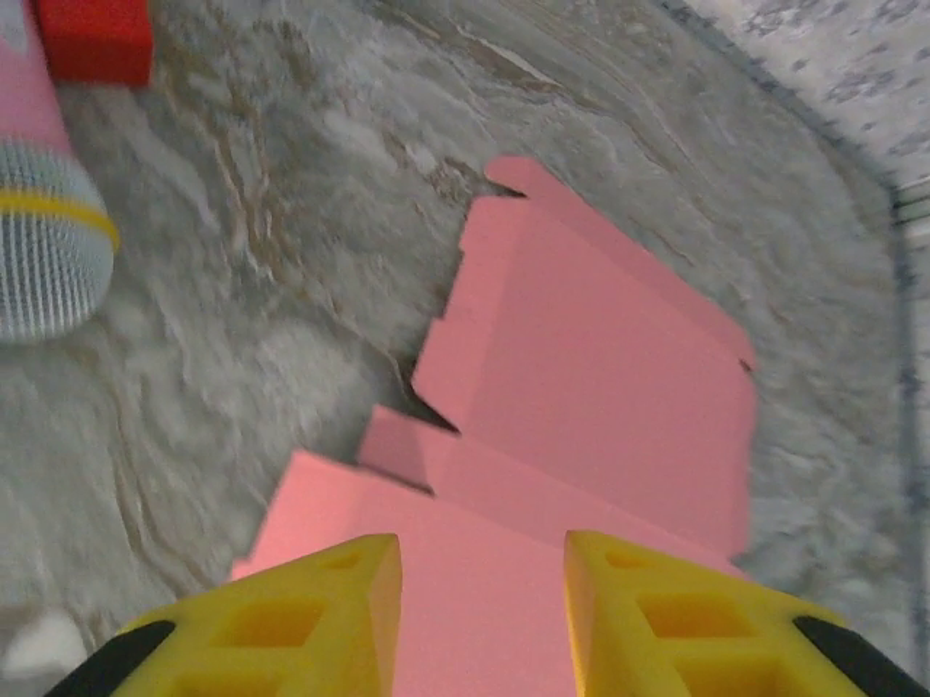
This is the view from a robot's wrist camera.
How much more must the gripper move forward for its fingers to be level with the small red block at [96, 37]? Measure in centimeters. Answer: 13.6 cm forward.
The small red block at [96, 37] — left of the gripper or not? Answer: yes
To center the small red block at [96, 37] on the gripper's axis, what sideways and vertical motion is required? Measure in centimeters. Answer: Go 12.3 cm left and 8.4 cm up.
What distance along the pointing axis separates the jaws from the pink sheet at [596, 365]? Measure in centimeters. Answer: Something like 19.6 cm.
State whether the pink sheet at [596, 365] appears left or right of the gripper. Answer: Confirmed: right.
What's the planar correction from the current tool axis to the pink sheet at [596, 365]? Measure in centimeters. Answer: It's 6.1 cm right and 6.4 cm down.
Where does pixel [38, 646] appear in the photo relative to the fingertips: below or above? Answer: Pixel [38, 646] appears below the fingertips in the photo.
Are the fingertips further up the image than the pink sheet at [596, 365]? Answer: No.
